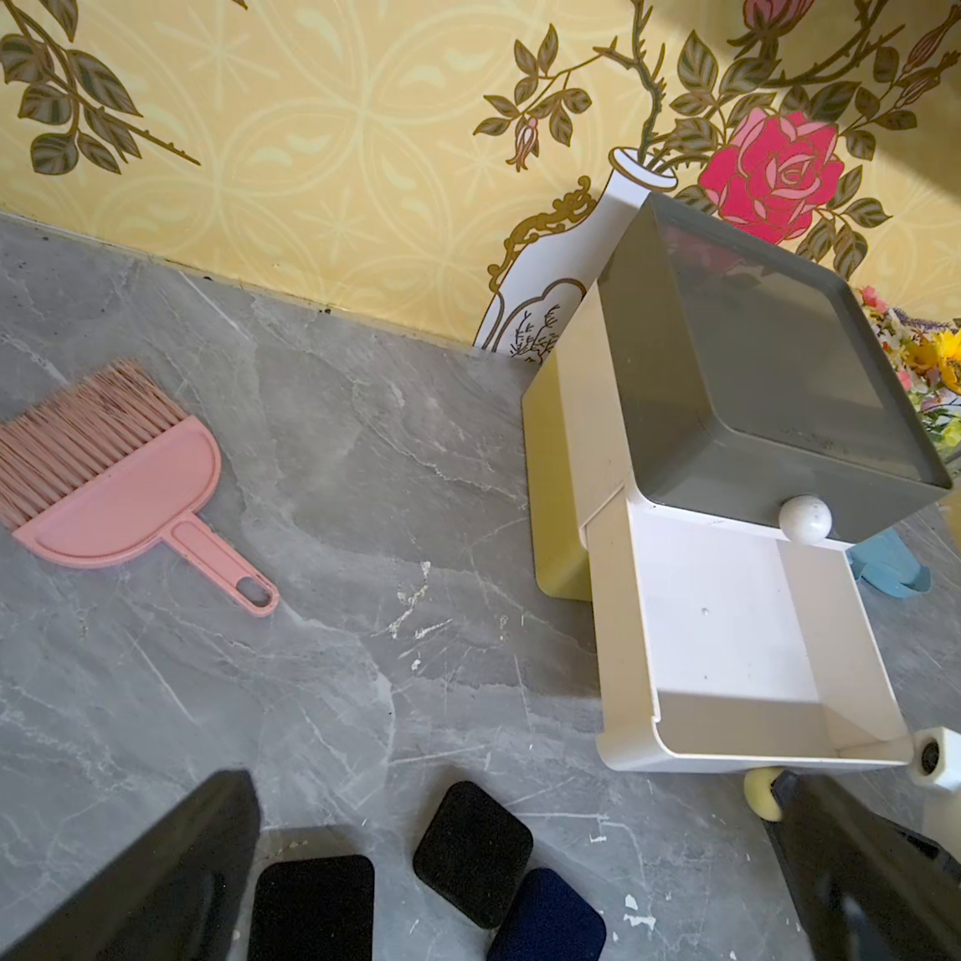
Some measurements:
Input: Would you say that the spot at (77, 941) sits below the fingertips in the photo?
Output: Yes.
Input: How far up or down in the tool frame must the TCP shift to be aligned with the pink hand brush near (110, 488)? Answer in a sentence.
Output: The up/down offset of the pink hand brush near (110, 488) from the tool axis, in the gripper frame, is 7.1 cm down.
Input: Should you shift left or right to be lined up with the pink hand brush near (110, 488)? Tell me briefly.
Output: Left!
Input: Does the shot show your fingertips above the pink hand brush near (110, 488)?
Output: No.
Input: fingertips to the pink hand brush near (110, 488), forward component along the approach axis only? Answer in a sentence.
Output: The pink hand brush near (110, 488) is 25.0 cm ahead.
